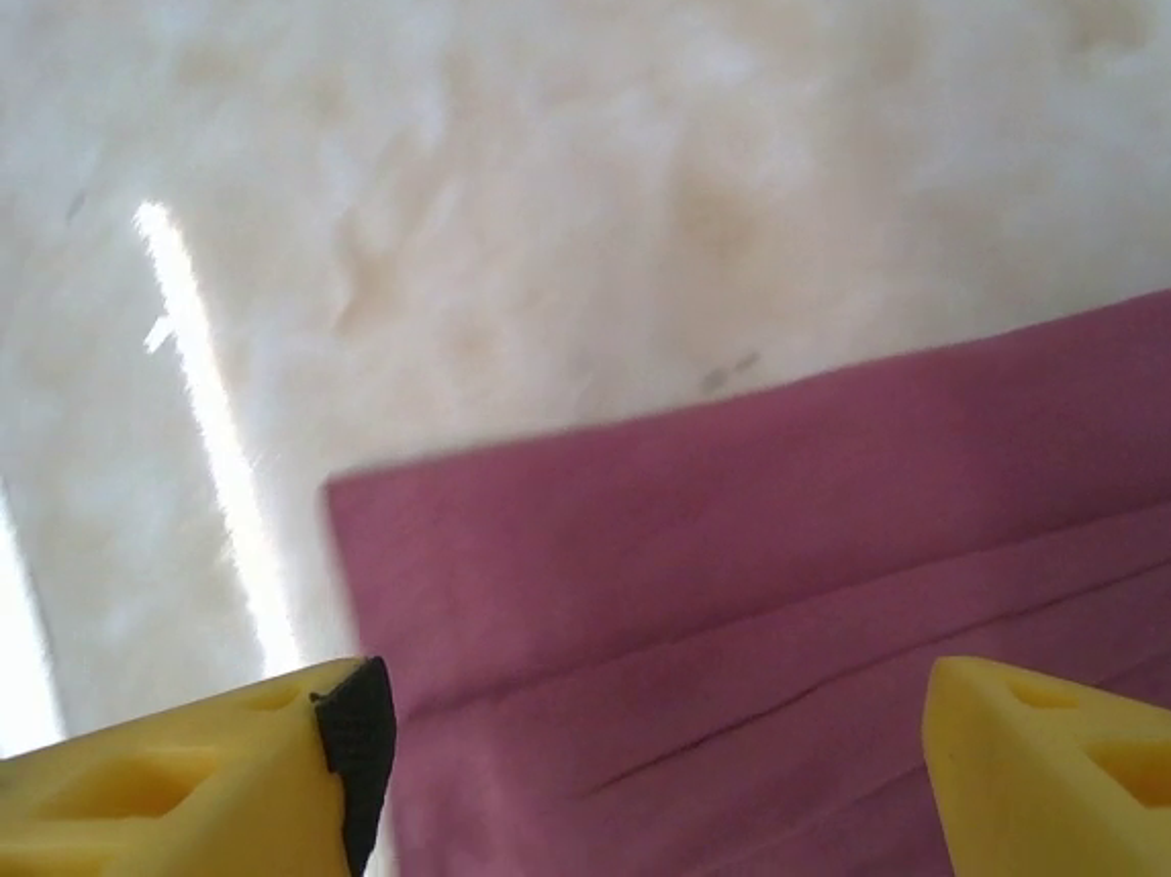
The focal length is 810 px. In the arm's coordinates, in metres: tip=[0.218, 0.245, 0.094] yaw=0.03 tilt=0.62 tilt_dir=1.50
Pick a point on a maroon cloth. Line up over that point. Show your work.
Maroon cloth: at (661, 632)
Where the gripper would land: (629, 621)
Error right in the picture ≈ 0.006 m
Error up in the picture ≈ -0.002 m
Picture right, in the arm's axes = (cos(yaw), sin(yaw)) = (cos(0.03), sin(0.03)) = (1.000, 0.030)
Picture up, in the arm's axes = (-sin(yaw), cos(yaw)) = (-0.030, 1.000)
Move = error right × picture right + error up × picture up = 0.006 × (1.000, 0.030) + (-0.002) × (-0.030, 1.000) = (0.006, -0.002) m
Goal = tip + move = (0.218, 0.245) + (0.006, -0.002) = (0.224, 0.243) m
Distance to move = √(0.006² + (-0.002)²) = 0.006 m
Lined up to begin with (within 0.02 m)? 0.006 < 0.02, so yes
